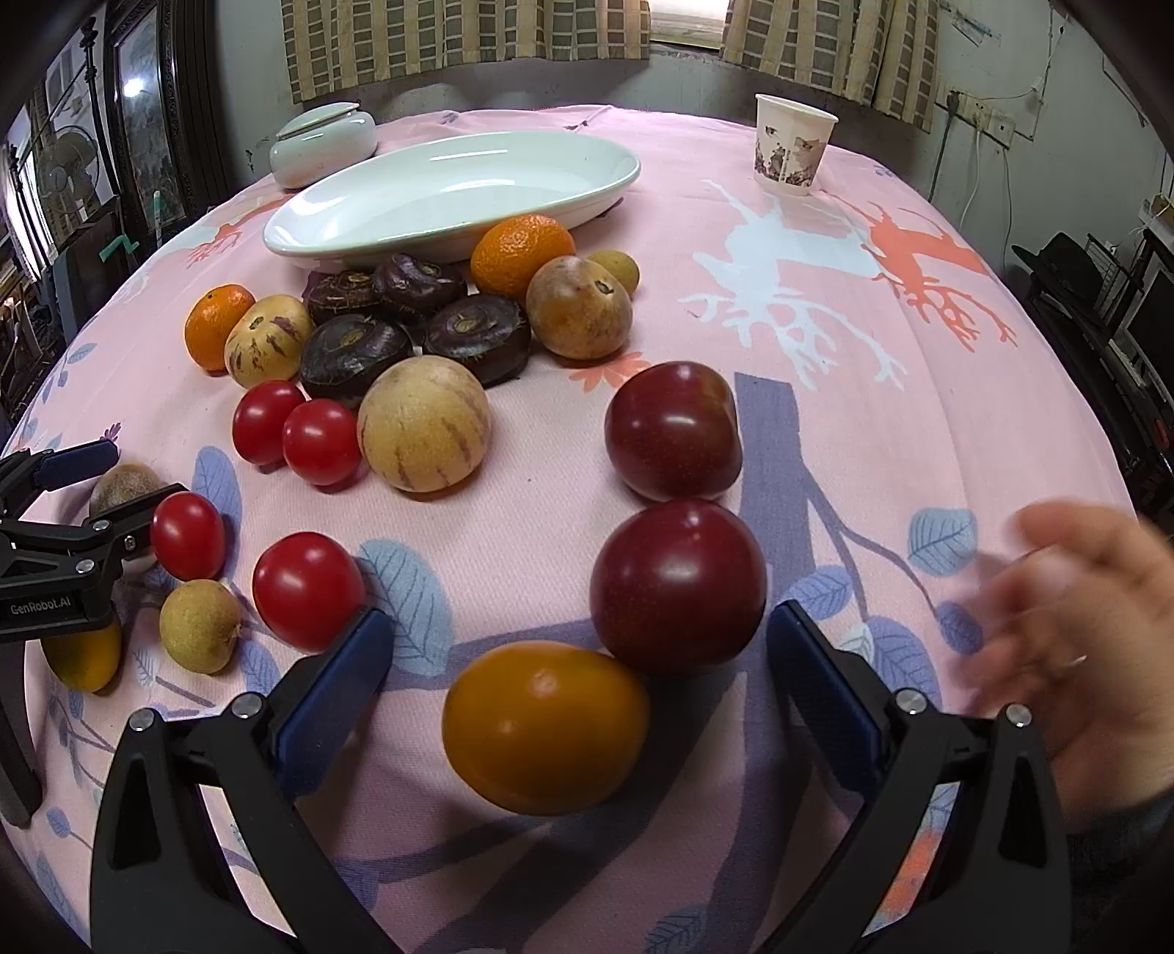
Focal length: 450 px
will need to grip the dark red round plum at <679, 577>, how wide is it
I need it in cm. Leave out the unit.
3.8
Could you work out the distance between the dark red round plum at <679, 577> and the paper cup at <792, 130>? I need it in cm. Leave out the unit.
37.1
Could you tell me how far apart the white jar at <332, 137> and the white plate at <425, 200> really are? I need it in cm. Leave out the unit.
24.7
